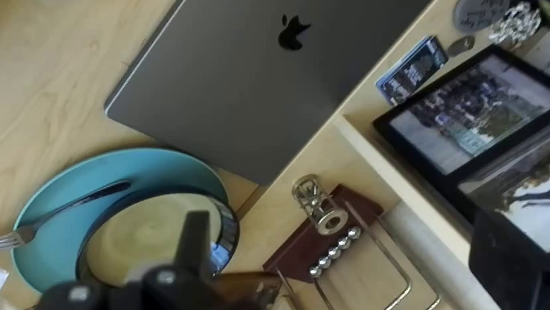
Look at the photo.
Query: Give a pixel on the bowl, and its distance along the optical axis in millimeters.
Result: (x=145, y=236), 604 millimeters
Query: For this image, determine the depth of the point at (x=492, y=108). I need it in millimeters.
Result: Roughly 590 millimeters.
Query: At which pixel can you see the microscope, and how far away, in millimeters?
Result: I don't see the microscope anywhere in the frame.
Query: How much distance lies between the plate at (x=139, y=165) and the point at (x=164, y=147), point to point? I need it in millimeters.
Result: Roughly 35 millimeters.
